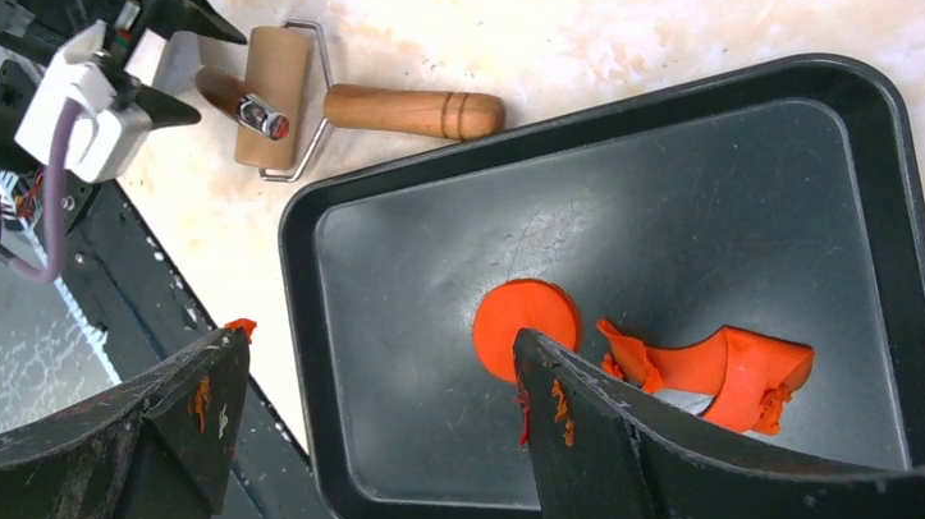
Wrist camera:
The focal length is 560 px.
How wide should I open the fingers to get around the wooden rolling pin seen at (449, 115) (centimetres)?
2.5
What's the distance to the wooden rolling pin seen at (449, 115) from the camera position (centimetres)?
32.6
